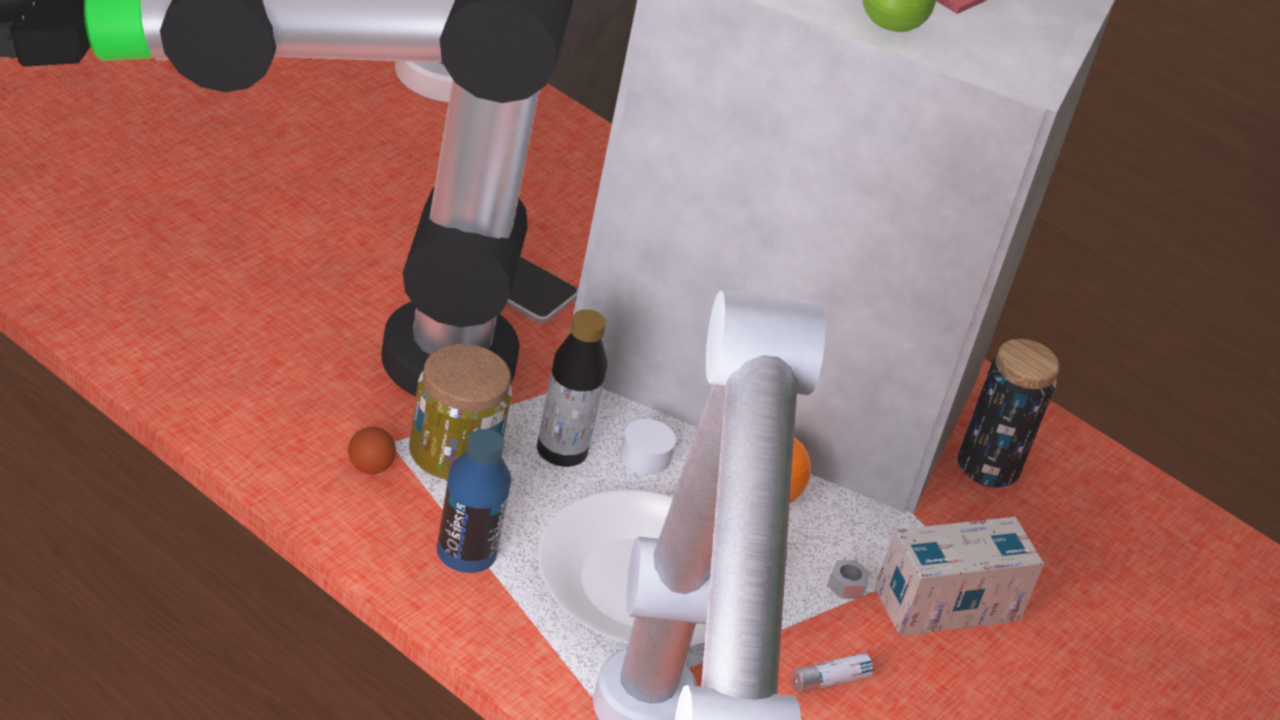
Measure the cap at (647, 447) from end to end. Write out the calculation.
True span ≈ 5.2 cm
Opposite edges: (641, 472), (654, 420)
Span in the image = √((654 - 641)² + (472 - 420)²) = 54 px
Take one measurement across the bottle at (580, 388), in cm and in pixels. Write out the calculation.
True span ≈ 4.8 cm
Opposite edges: (549, 382), (601, 393)
Span in the image = √((601 - 549)² + (393 - 382)²) = 53 px
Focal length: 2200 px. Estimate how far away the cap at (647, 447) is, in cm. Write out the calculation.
Depth = focal length · true span / span in the image = 2200 · 5.2 / 54 = 211.9 cm
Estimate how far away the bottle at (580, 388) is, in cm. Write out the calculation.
Depth = focal length · true span / span in the image = 2200 · 4.8 / 53 = 199.2 cm
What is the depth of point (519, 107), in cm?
188.8
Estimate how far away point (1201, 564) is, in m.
2.085
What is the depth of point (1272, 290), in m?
4.124
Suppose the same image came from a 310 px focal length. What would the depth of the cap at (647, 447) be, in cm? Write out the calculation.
Depth = focal length · true span / span in the image = 310 · 5.2 / 54 = 29.9 cm
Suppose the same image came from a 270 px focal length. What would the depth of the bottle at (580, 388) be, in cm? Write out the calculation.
Depth = focal length · true span / span in the image = 270 · 4.8 / 53 = 24.5 cm
